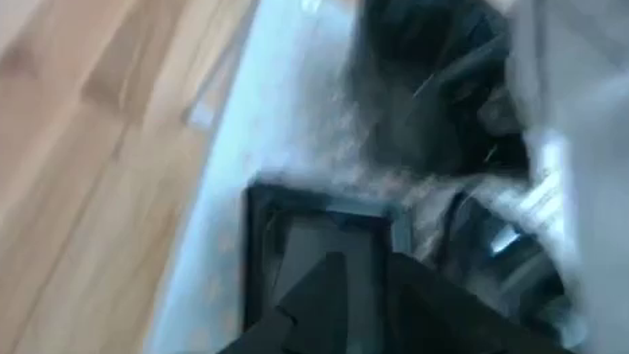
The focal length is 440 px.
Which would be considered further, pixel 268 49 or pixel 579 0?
pixel 579 0

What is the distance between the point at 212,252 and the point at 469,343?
100 millimetres

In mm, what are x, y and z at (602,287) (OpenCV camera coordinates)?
(1454, 556, 2115)

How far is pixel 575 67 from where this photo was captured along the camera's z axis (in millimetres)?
2764

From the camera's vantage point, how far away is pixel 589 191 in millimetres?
2352

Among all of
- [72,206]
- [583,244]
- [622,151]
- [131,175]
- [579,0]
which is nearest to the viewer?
[72,206]

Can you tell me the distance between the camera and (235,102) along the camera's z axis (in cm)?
16.9

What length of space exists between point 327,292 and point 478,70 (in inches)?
6.39

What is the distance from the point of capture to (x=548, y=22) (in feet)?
9.162

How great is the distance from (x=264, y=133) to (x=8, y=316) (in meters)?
0.168

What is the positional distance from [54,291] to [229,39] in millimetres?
218

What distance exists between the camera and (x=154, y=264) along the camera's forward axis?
263mm

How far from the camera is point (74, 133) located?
266 mm

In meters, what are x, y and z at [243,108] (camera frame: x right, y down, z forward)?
(-0.027, -0.026, 0.170)

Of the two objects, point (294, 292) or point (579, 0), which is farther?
point (579, 0)

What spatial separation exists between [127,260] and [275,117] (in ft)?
0.473

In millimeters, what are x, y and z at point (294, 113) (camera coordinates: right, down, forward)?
(-8, -26, 182)

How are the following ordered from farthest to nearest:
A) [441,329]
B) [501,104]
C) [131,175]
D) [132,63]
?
[132,63]
[131,175]
[501,104]
[441,329]

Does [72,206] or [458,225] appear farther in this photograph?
[72,206]

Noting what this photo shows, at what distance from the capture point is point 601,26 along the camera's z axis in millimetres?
3214

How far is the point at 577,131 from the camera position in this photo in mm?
2508

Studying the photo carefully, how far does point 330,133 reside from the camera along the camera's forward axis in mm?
188

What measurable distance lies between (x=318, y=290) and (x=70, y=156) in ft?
0.768
